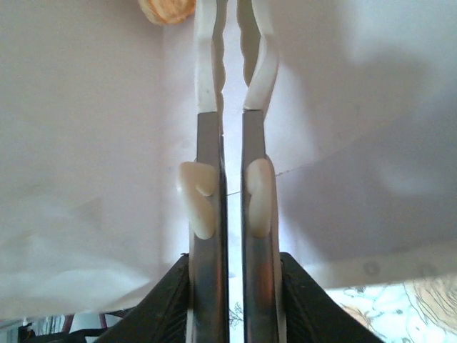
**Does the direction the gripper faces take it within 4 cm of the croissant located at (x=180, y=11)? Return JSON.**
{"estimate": false}

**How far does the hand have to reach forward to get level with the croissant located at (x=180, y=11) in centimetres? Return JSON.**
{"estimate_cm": 19.1}

